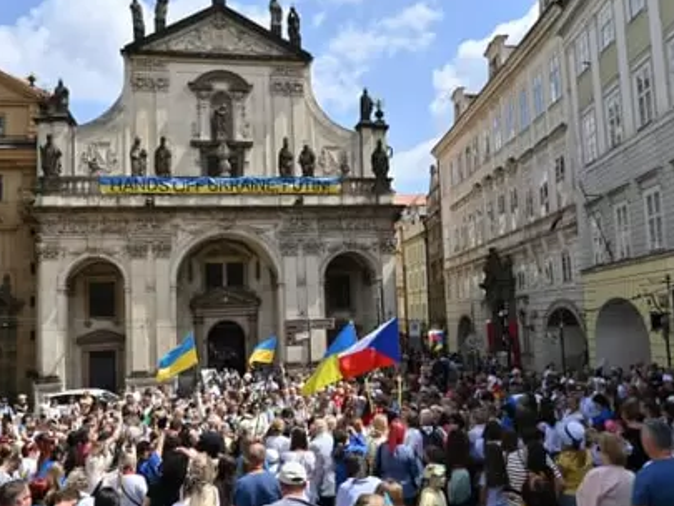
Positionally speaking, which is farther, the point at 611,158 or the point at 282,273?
the point at 282,273

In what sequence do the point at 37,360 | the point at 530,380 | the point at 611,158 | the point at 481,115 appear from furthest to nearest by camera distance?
the point at 481,115, the point at 37,360, the point at 611,158, the point at 530,380

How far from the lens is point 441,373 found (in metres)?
25.4

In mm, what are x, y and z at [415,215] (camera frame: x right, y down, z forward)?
(6940, -3324, 66878)

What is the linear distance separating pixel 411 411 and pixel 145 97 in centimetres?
2833

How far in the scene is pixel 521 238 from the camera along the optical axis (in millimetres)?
32688

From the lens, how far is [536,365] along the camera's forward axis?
3143cm

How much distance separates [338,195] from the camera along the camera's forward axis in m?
35.4

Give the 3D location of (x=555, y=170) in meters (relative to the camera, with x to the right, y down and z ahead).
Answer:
(8.31, -3.14, 28.68)

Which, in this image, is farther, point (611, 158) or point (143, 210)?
point (143, 210)

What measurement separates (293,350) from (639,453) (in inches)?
1039

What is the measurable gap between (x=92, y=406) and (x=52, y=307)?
15.0 meters

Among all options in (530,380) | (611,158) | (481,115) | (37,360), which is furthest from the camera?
(481,115)

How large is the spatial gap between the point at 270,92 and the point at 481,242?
13.1 metres

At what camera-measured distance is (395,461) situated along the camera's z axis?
8547 mm

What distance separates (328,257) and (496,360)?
8.91 m

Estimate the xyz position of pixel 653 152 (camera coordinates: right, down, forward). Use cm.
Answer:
(870, -277, 2068)

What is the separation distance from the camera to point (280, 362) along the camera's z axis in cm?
3409

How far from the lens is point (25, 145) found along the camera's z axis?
1398 inches

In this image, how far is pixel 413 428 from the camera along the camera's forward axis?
9826 mm

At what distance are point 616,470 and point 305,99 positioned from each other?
3315 cm

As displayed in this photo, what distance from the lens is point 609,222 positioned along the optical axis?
24.1 metres

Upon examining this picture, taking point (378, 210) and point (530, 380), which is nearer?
point (530, 380)
